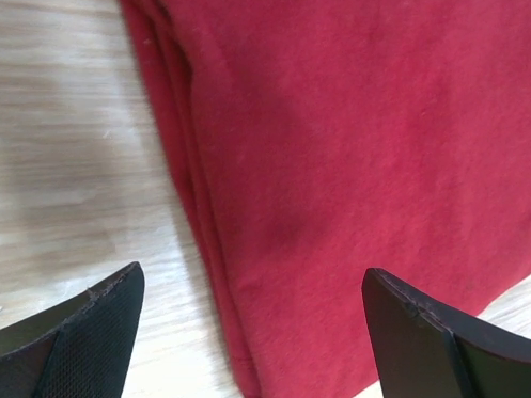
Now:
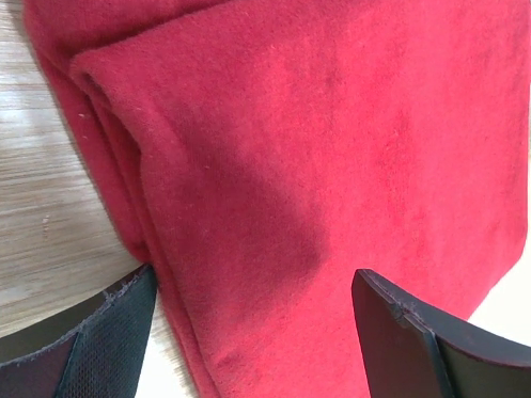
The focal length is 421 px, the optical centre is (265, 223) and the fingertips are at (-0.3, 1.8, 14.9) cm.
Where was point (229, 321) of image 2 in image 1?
[256, 249]
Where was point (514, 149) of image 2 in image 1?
out of view
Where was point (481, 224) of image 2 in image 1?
[517, 209]
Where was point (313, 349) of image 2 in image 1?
[332, 297]
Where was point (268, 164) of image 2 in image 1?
[305, 103]
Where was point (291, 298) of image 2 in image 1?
[315, 240]
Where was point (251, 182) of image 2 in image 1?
[288, 117]
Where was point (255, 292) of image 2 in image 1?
[282, 227]
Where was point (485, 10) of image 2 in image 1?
out of view
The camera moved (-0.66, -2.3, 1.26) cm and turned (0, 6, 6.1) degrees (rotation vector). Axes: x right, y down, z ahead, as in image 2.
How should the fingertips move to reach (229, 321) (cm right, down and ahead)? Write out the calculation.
Same point in image 1: (256, 249)
Lens distortion: small
Corrected for the turn = (256, 249) rotated by (0, -6, -6.1) degrees = (215, 252)
Parallax in y = 252 − 321 = -69 px
Pixels from centre = 252 − 223 = 29 px
Depth = (focal length × move down − pixels from centre × move ahead) / parallax = (421 × (-2.3) − 29 × 1.26) / (-69) = (-968.3 − 36.54) / (-69) = -1004.84 / (-69) = 14.6 cm
Right of the camera = (x − centre x) × depth / focal length = (229 − 265) × 14.6 / 421 = -1.2 cm
Down from the camera = (y − centre y) × depth / focal length = (321 − 223) × 14.6 / 421 = 3.4 cm
Offset = (right, down, depth) − fingertips = (-1.2, 3.4, 14.6) − (-0.3, 1.8, 14.9) = (-0.9, 1.6, -0.3) cm
Between the fingers? yes
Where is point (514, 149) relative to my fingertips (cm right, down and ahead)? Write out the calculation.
Same point in image 1: out of view, so can't triangulate
Estimated depth ≈ 24.3 cm
Right of the camera = (x − centre x) × depth / focal length = (514 − 265) × 24.3 / 421 = 14.4 cm
Down from the camera = (y − centre y) × depth / focal length = (149 − 223) × 24.3 / 421 = -4.3 cm
Offset = (right, down, depth) − fingertips = (14.4, -4.3, 24.3) − (-0.3, 1.8, 14.9) = (14.7, -6.1, 9.4) cm
Between the fingers? no
